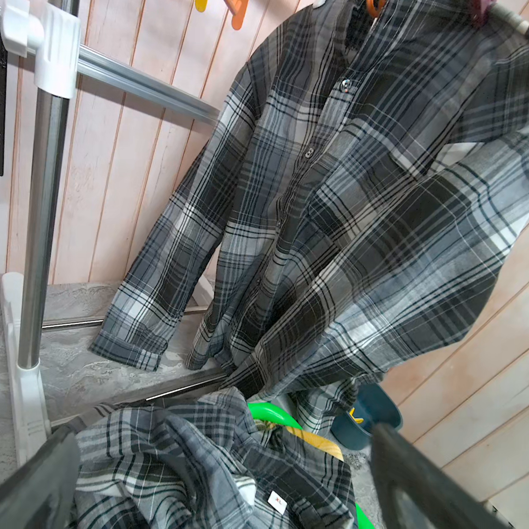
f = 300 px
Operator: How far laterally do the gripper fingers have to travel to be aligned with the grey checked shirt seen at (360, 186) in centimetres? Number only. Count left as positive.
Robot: -15.8
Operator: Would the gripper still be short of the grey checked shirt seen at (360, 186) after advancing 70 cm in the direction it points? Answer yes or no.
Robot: no
